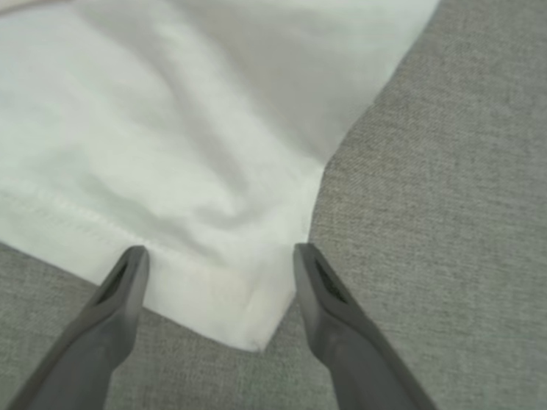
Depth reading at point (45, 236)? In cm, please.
9.5cm

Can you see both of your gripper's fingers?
Yes, both fingers are in view.

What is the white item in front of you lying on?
It is lying on a grey, woven-looking surface.

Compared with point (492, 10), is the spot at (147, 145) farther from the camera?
no

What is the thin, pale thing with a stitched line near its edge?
It is a piece of white fabric with a hem.

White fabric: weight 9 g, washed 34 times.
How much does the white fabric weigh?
The white fabric weighs 9 g.

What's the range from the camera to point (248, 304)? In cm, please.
10.6cm

